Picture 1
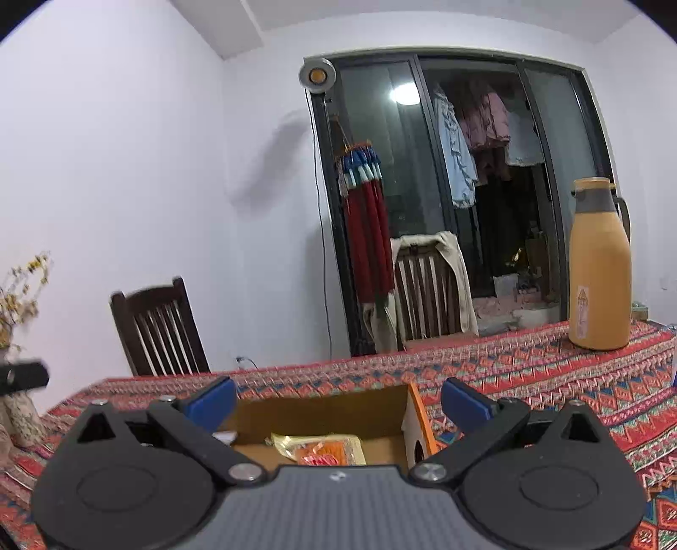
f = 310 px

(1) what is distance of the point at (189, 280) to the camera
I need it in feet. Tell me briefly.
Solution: Somewhere near 4.2 feet.
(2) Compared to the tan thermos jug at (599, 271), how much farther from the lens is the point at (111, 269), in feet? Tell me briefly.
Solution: Roughly 1.3 feet.
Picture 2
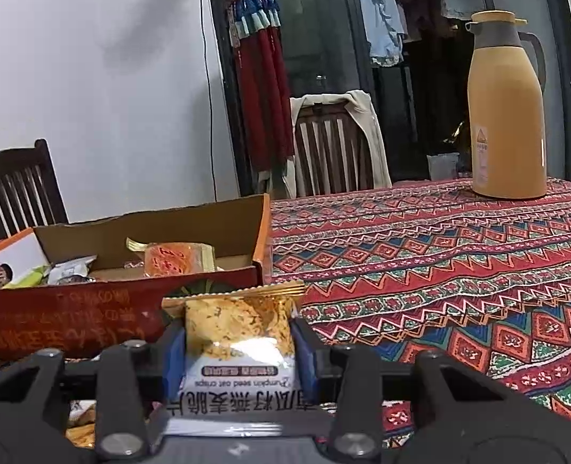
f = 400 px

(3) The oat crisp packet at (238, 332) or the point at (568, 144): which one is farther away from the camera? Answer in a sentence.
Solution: The point at (568, 144) sits farther back.
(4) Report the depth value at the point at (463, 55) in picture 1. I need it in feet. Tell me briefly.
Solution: 5.4 feet from the camera.
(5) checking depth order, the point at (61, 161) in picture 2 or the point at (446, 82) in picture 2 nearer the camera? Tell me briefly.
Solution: the point at (61, 161) in picture 2
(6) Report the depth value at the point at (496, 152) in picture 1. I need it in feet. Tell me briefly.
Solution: 8.5 feet or so.
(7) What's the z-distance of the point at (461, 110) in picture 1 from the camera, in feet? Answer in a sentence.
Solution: It's 7.7 feet away.
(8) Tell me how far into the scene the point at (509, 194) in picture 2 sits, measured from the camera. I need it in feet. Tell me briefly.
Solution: About 1.9 feet.
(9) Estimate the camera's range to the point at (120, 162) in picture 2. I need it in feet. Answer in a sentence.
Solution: It's 6.3 feet away.
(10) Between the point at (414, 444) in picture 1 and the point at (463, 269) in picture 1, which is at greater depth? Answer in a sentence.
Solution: That's the point at (463, 269) in picture 1.
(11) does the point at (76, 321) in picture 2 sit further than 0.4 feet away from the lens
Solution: Yes
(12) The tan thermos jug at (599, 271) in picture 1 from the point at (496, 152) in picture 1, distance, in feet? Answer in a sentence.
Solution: They're about 9.3 feet apart.
